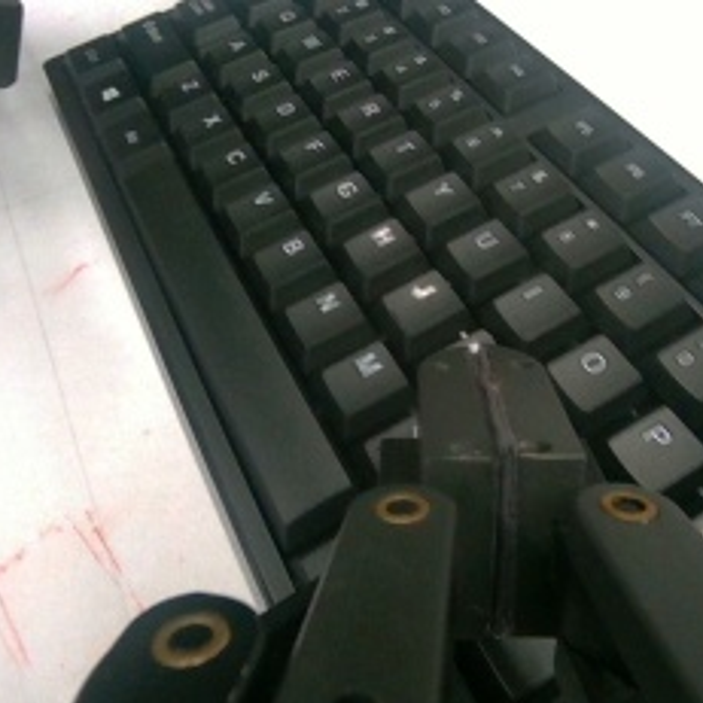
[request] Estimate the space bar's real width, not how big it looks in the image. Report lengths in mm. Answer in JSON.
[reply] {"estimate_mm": 15}
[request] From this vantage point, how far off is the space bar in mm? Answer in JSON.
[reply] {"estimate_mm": 124}
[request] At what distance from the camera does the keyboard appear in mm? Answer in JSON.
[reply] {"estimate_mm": 166}
